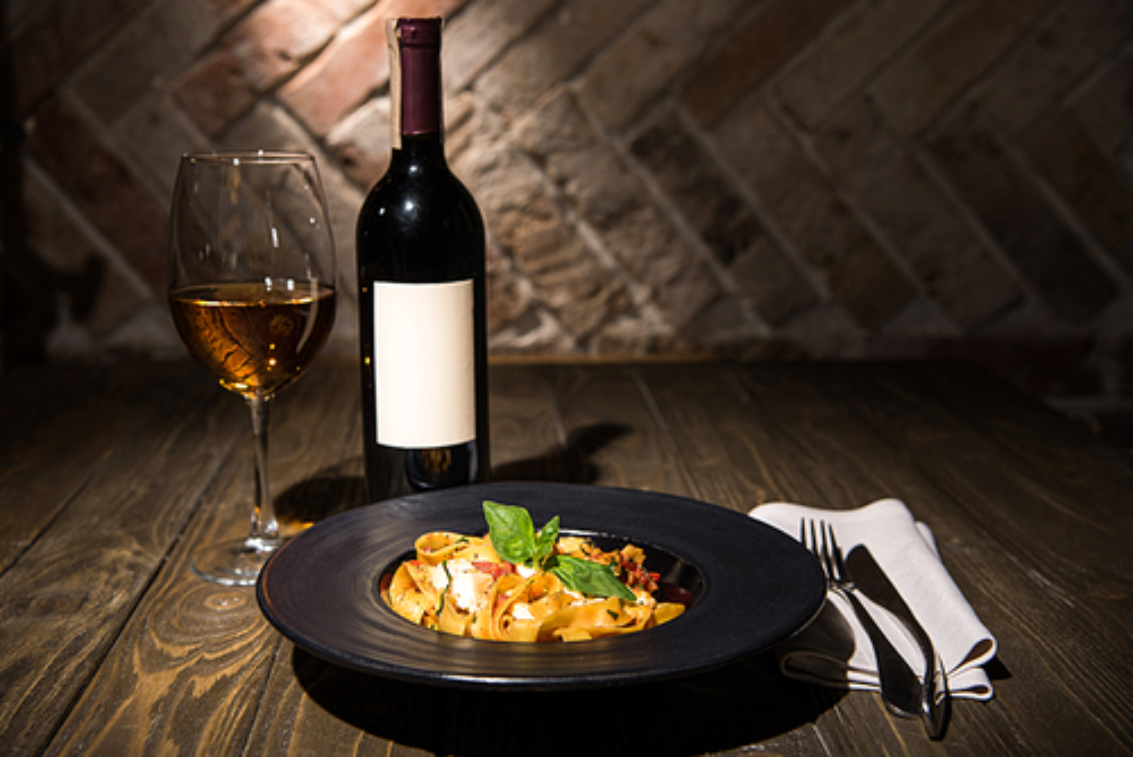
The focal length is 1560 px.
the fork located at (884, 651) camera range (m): 0.802
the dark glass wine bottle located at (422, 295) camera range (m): 0.924
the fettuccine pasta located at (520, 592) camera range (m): 0.779
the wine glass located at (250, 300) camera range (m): 0.905
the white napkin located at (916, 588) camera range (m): 0.858
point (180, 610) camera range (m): 0.876
